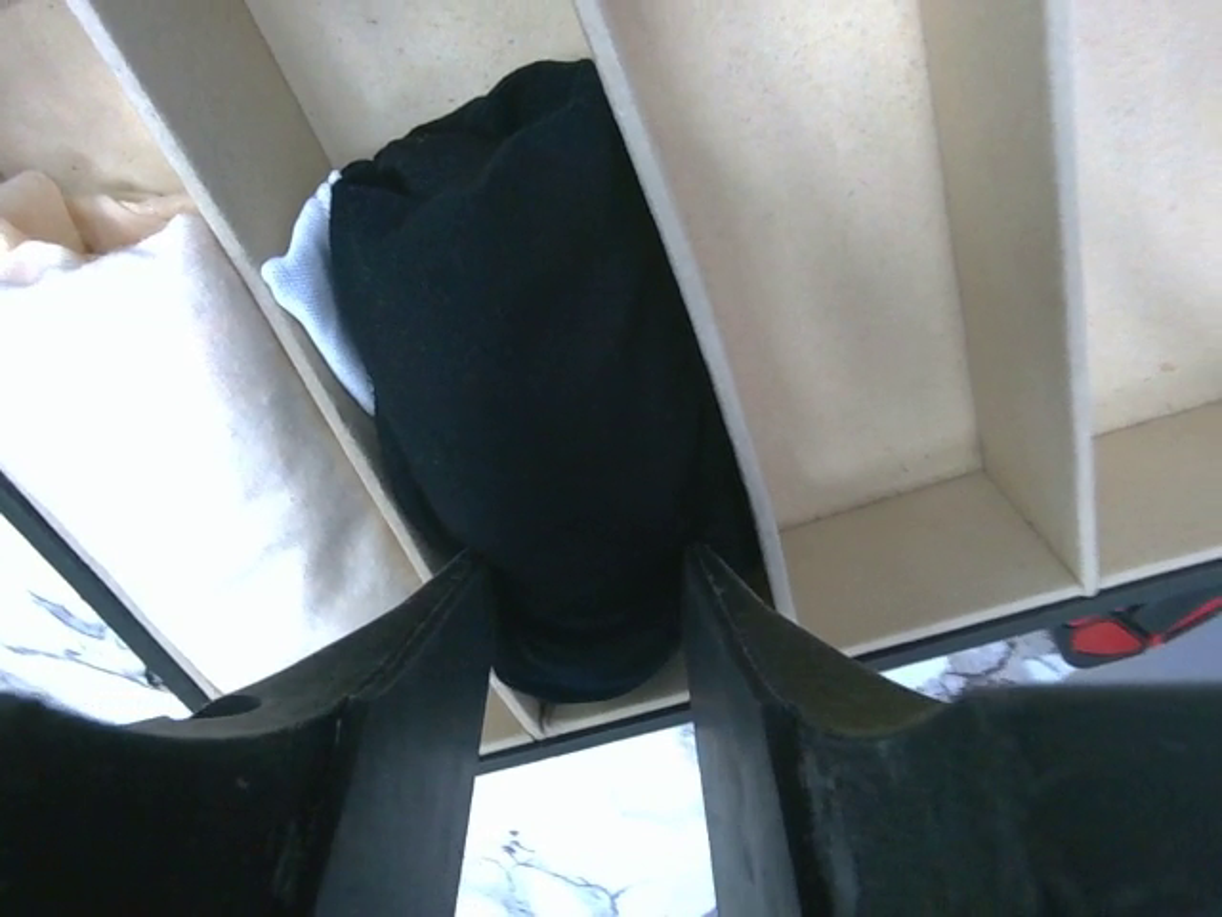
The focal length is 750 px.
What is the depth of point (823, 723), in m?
0.062
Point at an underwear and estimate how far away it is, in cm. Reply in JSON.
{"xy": [524, 363], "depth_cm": 11.1}
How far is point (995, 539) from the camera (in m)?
0.161
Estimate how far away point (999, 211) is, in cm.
12.7
